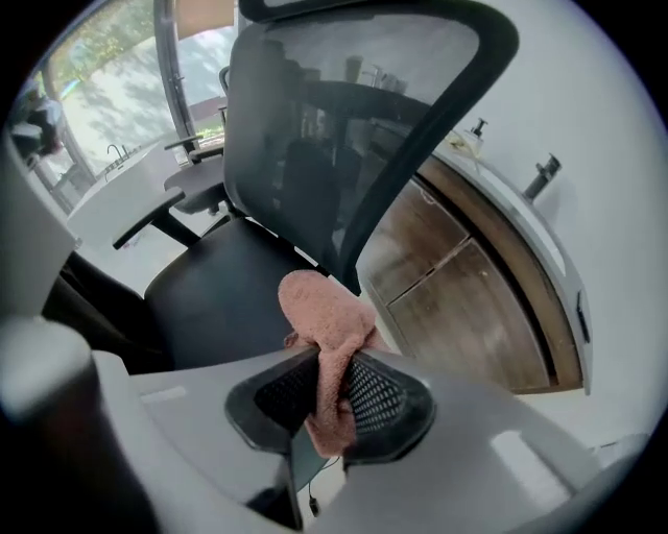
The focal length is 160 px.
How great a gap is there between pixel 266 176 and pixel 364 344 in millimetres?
338

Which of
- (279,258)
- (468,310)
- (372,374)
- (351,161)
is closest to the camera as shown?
(372,374)

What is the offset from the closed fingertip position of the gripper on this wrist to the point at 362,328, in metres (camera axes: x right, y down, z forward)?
(0.027, -0.008, 0.002)

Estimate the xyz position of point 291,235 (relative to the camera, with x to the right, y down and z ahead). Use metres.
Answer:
(-0.097, -0.068, 0.341)

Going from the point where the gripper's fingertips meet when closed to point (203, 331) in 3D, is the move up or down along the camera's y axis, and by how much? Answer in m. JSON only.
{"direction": "down", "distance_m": 0.111}

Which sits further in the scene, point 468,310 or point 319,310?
point 468,310

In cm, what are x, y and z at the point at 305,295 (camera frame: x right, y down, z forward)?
(-2.3, 2.4, 12.1)

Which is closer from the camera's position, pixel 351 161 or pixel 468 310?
pixel 351 161

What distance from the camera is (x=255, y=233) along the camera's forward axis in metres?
0.47

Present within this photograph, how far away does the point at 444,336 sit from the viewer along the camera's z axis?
0.39m

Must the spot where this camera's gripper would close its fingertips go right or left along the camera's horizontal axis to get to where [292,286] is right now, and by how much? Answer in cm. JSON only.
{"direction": "left", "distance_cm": 2.8}

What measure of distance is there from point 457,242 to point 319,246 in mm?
297

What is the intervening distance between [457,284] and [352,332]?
0.35 meters

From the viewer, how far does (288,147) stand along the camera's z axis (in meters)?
0.22

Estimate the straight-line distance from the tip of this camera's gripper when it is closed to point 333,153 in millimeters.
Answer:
226

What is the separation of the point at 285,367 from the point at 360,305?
68 mm

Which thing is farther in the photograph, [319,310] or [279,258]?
[279,258]

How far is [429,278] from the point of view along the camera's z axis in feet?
1.30

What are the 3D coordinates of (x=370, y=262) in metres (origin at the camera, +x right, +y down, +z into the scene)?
(0.151, -0.014, 0.665)

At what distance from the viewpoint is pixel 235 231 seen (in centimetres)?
46.9

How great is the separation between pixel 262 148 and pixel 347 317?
1.106ft

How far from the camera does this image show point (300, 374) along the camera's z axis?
7.8 cm

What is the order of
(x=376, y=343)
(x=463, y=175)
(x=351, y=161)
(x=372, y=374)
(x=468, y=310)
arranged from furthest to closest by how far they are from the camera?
(x=468, y=310), (x=463, y=175), (x=351, y=161), (x=376, y=343), (x=372, y=374)

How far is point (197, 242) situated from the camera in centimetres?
42.4

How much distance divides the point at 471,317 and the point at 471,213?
0.786 feet

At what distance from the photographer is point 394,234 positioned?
1.561 feet

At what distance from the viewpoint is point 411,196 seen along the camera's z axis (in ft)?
1.20
